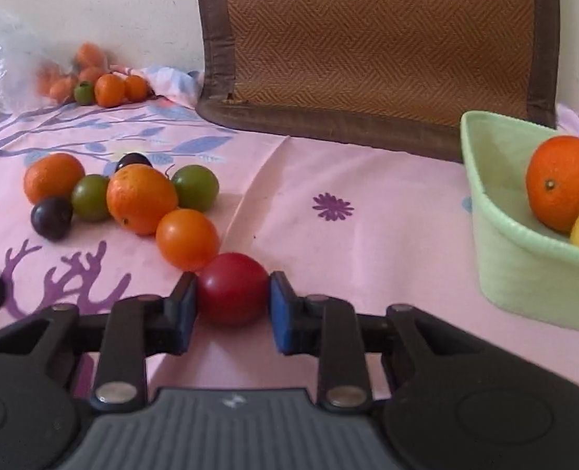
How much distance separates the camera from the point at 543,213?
Roughly 0.210m.
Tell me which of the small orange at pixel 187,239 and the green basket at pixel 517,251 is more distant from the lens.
I think the small orange.
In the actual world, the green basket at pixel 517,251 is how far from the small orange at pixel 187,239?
Close to 0.145m.
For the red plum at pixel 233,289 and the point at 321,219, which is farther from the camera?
The point at 321,219 is further away.
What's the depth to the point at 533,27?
0.291m.
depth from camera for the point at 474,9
The camera is 0.299m from the point at 474,9.
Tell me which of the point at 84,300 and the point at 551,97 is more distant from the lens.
The farther one is the point at 551,97.
